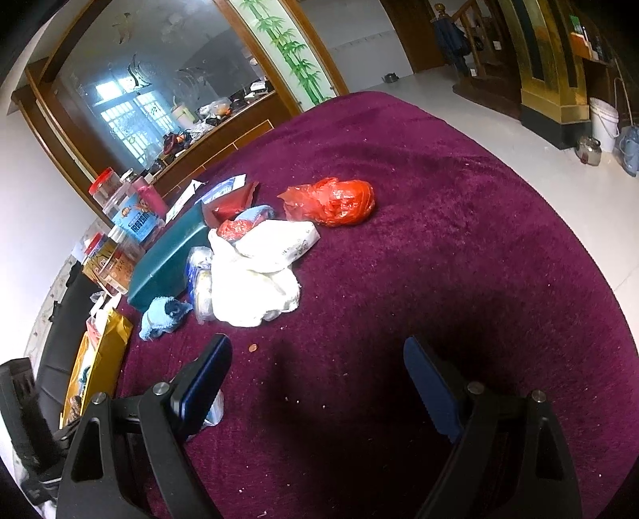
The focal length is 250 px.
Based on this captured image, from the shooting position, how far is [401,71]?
9.776 ft

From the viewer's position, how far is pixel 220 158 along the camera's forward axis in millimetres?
1057

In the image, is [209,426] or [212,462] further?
[209,426]

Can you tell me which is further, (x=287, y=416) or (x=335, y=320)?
(x=335, y=320)

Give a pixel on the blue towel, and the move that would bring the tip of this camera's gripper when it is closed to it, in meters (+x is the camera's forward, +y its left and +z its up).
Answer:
(163, 315), offset (0.079, 0.156, -0.010)

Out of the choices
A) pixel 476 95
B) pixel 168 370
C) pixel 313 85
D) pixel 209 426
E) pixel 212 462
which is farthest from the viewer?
pixel 476 95

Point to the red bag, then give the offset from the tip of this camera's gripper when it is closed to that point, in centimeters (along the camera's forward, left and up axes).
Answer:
(331, 203), offset (5.2, -0.8, 8.5)

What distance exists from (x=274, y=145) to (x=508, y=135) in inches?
71.31

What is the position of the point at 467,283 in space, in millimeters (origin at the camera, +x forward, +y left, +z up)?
(122, -85, -8)

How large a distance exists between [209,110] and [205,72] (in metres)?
0.25

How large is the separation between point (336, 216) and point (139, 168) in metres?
1.71

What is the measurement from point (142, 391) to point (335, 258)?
0.25m

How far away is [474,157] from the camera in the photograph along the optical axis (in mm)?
174

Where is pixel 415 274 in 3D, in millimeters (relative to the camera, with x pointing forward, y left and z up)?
(144, -60, -3)

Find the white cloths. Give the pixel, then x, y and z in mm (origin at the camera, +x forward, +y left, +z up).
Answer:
(255, 279), at (171, 45, -8)

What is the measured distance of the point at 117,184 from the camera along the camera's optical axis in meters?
0.42

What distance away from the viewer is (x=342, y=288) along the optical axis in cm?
16.4

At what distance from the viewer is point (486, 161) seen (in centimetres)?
16.5

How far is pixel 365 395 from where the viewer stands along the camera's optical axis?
0.11 metres

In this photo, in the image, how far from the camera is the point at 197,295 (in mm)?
187
